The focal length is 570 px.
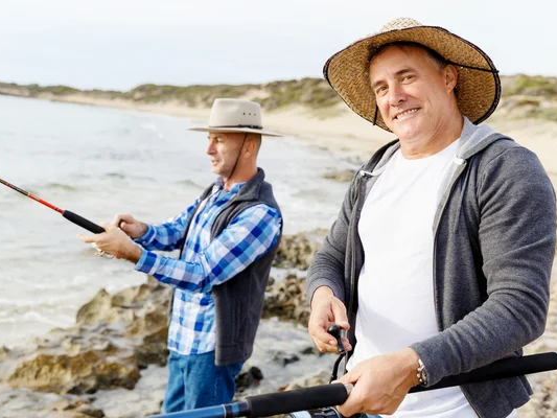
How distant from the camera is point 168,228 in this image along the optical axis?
11.7 feet

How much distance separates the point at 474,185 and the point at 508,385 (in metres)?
0.62

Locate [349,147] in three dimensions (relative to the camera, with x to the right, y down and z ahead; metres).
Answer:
(4.45, -3.83, 35.61)

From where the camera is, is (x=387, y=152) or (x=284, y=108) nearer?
(x=387, y=152)

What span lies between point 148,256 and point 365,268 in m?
1.23

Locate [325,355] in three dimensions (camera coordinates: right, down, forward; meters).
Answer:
(0.50, 1.56, 6.05)

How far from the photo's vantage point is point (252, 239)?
296 centimetres

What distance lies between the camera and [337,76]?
235 cm

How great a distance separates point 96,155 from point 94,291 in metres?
23.5

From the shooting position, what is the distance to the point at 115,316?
20.5 feet

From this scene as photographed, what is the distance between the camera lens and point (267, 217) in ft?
9.99

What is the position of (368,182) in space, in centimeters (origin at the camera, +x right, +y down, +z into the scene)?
(33, -10, 211)

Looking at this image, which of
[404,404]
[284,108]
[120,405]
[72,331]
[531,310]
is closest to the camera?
[531,310]

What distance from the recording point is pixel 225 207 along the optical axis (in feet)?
10.1

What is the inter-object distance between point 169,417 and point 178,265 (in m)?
1.60

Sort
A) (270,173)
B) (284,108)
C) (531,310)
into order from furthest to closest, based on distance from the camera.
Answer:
1. (284,108)
2. (270,173)
3. (531,310)

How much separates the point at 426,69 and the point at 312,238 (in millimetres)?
8106

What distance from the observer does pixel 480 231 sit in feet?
5.25

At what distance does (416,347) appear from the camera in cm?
151

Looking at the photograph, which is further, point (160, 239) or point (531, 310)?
point (160, 239)

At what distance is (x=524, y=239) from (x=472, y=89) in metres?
0.78

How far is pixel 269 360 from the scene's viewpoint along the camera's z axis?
19.4 ft

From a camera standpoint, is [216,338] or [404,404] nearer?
[404,404]
